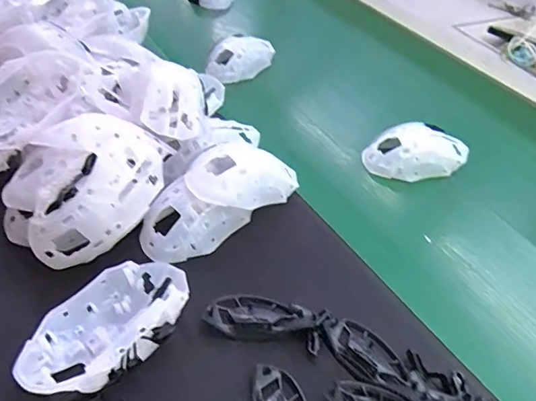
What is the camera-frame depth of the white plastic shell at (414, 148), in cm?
49.2
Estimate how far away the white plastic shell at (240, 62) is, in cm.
62.6
